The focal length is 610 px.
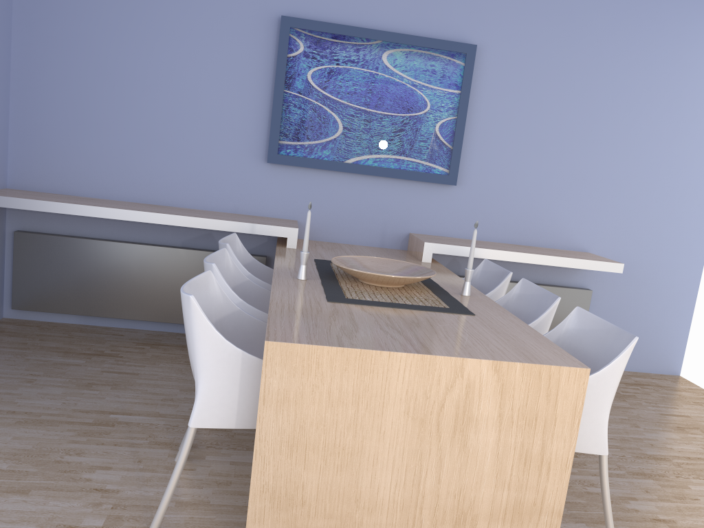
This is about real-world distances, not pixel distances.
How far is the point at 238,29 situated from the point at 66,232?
5.53ft

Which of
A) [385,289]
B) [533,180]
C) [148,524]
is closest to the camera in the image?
[148,524]

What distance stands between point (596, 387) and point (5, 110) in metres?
3.61

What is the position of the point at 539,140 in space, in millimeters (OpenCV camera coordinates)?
(1267, -835, 4125)

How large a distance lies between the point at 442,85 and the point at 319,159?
3.03 ft

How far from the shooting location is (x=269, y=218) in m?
3.92

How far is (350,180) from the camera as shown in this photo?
4.04 metres

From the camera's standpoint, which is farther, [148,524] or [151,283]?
[151,283]

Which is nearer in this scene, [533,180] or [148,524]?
[148,524]

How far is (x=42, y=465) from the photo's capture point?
229 centimetres

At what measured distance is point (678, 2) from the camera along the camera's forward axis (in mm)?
4061

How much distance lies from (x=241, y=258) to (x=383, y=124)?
1286 millimetres

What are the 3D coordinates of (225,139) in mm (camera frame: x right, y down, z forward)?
(-814, -800, 3911)

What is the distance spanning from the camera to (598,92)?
13.5 ft

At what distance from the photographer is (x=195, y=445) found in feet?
8.49

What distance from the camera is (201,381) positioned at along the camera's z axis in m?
1.93

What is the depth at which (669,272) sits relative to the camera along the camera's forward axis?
4391 millimetres

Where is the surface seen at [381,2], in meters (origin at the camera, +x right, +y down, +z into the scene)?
(0.19, -1.66, 3.87)

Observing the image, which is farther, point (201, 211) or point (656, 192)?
point (656, 192)

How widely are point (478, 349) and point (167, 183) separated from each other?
105 inches

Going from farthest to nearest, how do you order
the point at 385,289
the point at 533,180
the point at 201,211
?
the point at 533,180 > the point at 201,211 > the point at 385,289

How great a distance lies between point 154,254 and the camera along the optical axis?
3908mm

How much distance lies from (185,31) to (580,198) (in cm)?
283
